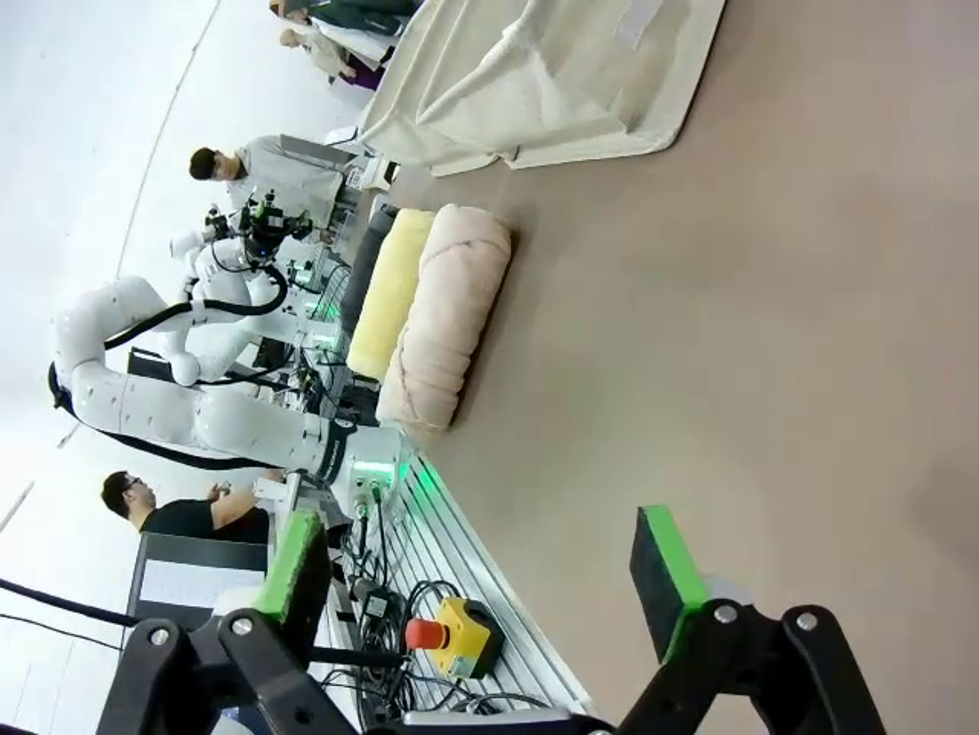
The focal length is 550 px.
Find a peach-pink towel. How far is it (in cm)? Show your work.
Location: (444, 314)
Edges: (409, 314), (479, 340)
Size in pixels = sqrt((479 - 409)**2 + (340 - 314)**2) = 75 px
Actual size ~ 7.0 cm
Depth = focal length * actual size / size in pixels = 550 * 7.0 / 75 = 51.3 cm
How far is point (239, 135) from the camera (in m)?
4.17
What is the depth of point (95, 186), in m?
3.75
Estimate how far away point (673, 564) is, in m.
0.12
